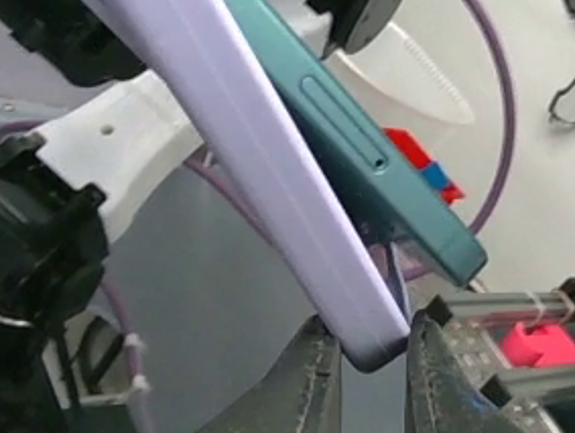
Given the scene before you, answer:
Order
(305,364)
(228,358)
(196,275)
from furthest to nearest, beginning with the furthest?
(196,275), (228,358), (305,364)

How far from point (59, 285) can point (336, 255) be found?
13.69 inches

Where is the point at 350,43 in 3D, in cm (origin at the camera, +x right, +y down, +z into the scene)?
(4.2, -11.3, 52.4)

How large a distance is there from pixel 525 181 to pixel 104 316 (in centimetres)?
201.8

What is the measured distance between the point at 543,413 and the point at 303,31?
51.5 cm

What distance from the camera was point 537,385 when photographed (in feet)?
2.610

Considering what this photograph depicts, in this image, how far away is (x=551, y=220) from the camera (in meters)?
2.342

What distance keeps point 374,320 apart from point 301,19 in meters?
0.385

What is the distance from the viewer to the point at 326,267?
12.4 centimetres

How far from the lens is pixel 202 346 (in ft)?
2.057

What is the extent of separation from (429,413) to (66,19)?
9.48 inches

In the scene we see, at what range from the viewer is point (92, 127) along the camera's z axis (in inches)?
18.09

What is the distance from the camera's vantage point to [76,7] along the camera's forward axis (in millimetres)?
291

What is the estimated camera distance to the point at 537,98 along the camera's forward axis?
239.5 cm

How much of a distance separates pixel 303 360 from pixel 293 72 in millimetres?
51

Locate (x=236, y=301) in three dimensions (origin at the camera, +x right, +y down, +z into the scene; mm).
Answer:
(-42, 73, 690)

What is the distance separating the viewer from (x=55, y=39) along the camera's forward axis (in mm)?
299

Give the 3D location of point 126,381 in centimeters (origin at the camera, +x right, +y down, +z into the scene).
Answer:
(-10.9, 11.4, 56.1)

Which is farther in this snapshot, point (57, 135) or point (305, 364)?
point (57, 135)

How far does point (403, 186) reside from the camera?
14.3cm

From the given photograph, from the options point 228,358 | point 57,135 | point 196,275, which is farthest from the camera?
point 196,275

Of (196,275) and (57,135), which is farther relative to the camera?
(196,275)

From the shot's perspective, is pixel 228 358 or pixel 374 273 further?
pixel 228 358
